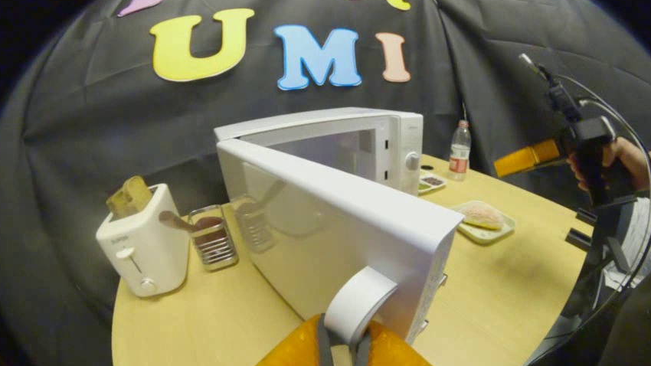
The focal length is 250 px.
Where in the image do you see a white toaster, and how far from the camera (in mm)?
[143, 240], 309 mm

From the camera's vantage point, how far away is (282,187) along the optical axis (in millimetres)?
179

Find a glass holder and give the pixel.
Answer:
(212, 237)

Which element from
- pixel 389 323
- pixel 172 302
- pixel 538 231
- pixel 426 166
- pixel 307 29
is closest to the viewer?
pixel 389 323

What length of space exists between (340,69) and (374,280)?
0.910 metres

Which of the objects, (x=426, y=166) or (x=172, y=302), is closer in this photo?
(x=172, y=302)

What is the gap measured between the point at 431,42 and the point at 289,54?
0.763m

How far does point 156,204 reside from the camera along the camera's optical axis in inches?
14.41

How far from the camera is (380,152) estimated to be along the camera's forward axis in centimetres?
54.0

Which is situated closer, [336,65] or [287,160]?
[287,160]

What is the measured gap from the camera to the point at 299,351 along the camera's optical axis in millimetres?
83

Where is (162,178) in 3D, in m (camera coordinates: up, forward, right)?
(0.034, 0.607, -0.479)

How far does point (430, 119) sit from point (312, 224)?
3.798 feet

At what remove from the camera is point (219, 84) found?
2.097 feet

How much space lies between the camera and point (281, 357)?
3.05 inches

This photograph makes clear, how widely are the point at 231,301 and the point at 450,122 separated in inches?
50.92

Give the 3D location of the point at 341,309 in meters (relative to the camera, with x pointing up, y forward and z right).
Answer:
(-0.070, 0.104, 0.007)

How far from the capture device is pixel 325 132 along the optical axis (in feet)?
1.422

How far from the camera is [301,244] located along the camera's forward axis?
0.618ft

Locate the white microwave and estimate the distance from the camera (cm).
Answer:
(344,140), 56.8 cm
